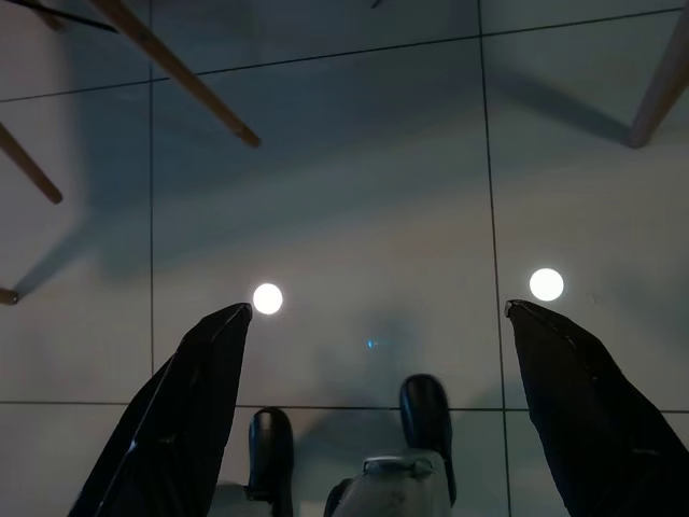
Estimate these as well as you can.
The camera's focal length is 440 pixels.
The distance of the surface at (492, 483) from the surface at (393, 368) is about 0.21 m.
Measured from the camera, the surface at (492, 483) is 0.62 m away.
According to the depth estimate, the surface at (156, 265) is 0.79 m from the camera.
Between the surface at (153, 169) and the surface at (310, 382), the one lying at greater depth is the surface at (153, 169).
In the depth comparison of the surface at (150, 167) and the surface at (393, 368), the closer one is the surface at (393, 368).
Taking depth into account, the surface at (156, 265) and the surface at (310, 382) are 0.36 m apart.
